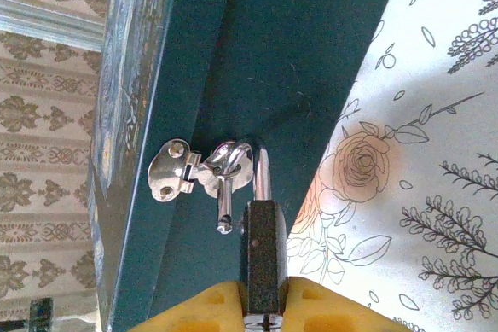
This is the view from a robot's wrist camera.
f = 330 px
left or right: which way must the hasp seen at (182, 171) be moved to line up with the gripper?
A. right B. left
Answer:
A
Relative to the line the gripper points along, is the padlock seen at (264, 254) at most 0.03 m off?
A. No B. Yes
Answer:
B
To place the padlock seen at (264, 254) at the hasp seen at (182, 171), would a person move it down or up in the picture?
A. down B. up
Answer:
B
